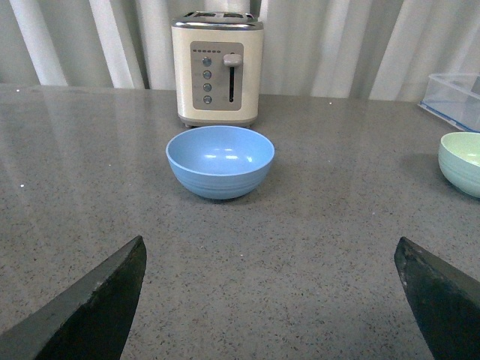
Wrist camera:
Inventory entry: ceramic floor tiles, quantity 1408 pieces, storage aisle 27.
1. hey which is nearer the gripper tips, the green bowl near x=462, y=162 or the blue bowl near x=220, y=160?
Nearer: the blue bowl
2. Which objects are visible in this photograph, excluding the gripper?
Toaster, two bowls, clear plastic container, curtains
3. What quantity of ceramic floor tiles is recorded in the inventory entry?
The recorded quantity is 1408 pieces.
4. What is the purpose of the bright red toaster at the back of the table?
The toaster is cream, not red; it toasts bread.
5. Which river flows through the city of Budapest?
The Danube flows through Budapest.
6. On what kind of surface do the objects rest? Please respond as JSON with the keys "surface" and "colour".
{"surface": "speckled tabletop", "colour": "grey-brown"}
